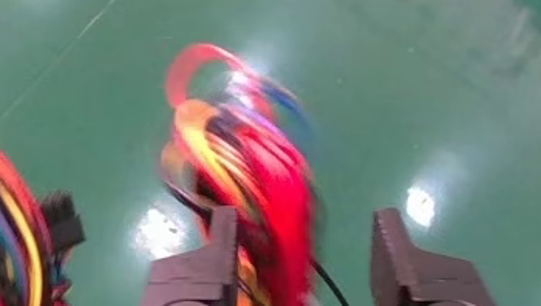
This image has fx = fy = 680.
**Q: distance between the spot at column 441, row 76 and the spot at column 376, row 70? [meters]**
About 0.408 meters.

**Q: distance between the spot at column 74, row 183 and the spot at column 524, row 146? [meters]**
About 2.121 meters.

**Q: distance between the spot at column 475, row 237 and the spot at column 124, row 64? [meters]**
About 1.355 meters.

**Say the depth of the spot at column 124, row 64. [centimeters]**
About 204.4 centimeters.

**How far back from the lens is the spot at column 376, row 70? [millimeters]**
About 2770 millimeters.

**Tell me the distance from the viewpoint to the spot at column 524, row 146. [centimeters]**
About 304.0 centimeters.

